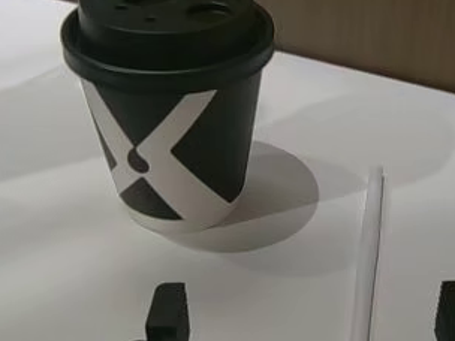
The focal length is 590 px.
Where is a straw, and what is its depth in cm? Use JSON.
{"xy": [365, 268], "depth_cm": 29.0}
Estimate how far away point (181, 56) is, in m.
0.23
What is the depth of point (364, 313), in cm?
26.9
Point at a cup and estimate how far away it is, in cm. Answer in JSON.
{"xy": [169, 87], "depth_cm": 22.8}
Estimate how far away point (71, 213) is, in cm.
30.8
